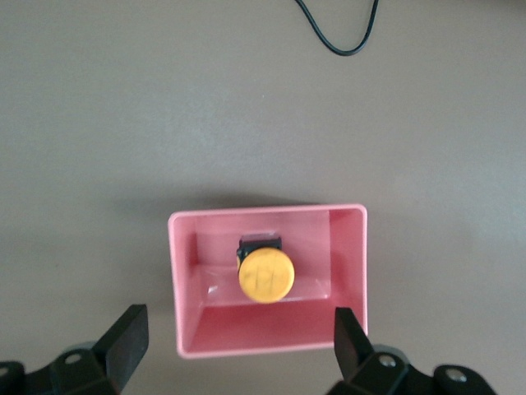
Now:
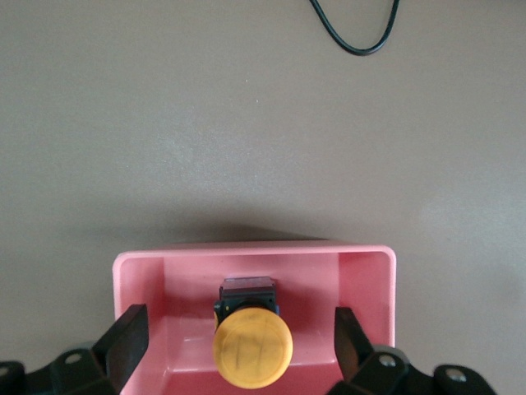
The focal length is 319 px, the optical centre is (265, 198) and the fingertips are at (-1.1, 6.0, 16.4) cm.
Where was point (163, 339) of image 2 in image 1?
[198, 281]
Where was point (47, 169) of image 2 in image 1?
[102, 155]
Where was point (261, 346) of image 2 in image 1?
[273, 273]
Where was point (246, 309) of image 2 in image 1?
[261, 249]
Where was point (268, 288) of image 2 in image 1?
[275, 240]
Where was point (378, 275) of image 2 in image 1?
[355, 226]
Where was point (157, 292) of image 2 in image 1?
[193, 245]
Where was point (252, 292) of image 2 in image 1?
[264, 242]
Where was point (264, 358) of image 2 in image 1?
[274, 281]
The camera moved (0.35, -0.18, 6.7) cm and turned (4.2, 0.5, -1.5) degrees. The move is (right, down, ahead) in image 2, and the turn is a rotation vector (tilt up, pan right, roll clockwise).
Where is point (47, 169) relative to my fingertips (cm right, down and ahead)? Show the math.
In image 1: (102, 155)
Lens distortion: small
Corrected for the turn = (102, 155) rotated by (-4.2, -0.5, 1.5) degrees = (101, 174)
Parallax in x = 101 - 47 = 54 px
Pixels from centre = 101 - 265 = -164 px
Depth = (focal length * move right - pixels from centre * move ahead) / parallax = (319 * 0.35 - (-164) * 6.7) / 54 = (111.65 - (-1098.8)) / 54 = 1210.45 / 54 = 22.4 cm
Right of the camera: about -15.5 cm
Down from the camera: about -2.1 cm
From the fingertips = (right, down, depth) - fingertips = (-15.5, -2.1, 22.4) - (-1.1, 6.0, 16.4) = (-14.4, -8.1, 6.0) cm
If I closed now, would that point be between the fingertips? no
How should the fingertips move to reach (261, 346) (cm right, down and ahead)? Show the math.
In image 1: (273, 273)
Lens distortion: small
Corrected for the turn = (273, 273) rotated by (-4.2, -0.5, 1.5) degrees = (268, 298)
Parallax in y = 298 - 346 = -48 px
Pixels from centre = 298 - 198 = 100 px
Depth = (focal length * move down - pixels from centre * move ahead) / parallax = (319 * (-0.18) - 100 * 6.7) / (-48) = (-57.42 - 670) / (-48) = -727.42 / (-48) = 15.2 cm
Right of the camera = (x - centre x) * depth / focal length = (261 - 265) * 15.2 / 319 = -0.2 cm
Down from the camera = (y - centre y) * depth / focal length = (346 - 198) * 15.2 / 319 = 7.1 cm
From the fingertips = (right, down, depth) - fingertips = (-0.2, 7.1, 15.2) - (-1.1, 6.0, 16.4) = (0.9, 1.1, -1.2) cm
If I closed now, would that point be between the fingertips? yes
